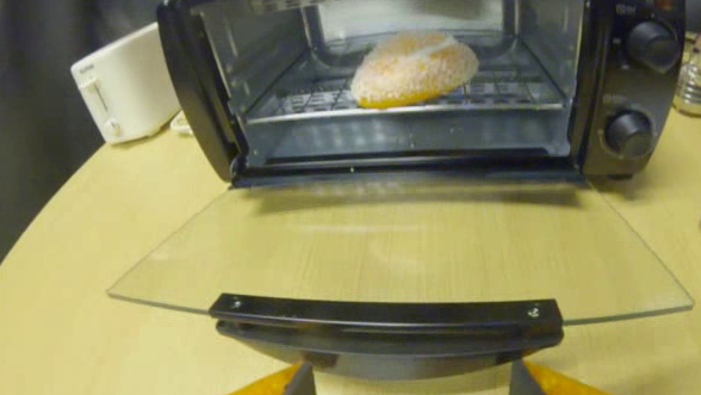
Input: Estimate the distance that separates the white toaster at x=123, y=84 and pixel x=116, y=377. Report lengths in mm.
Output: 413
Input: Estimate the distance that separates the black toaster oven at x=430, y=66 and pixel x=429, y=133. Report lengths in mm.
Output: 66
Input: Estimate the distance that separates pixel x=148, y=162 and pixel x=205, y=359. Report lengths in mm.
Output: 317
Input: Estimate the distance that separates pixel x=547, y=159 and pixel x=645, y=146. Report lengths in mm.
Output: 74
Input: What's the depth to pixel x=429, y=133, in mm?
Output: 297
Input: Find the depth of pixel x=116, y=377. Report lengths in mm.
Output: 211
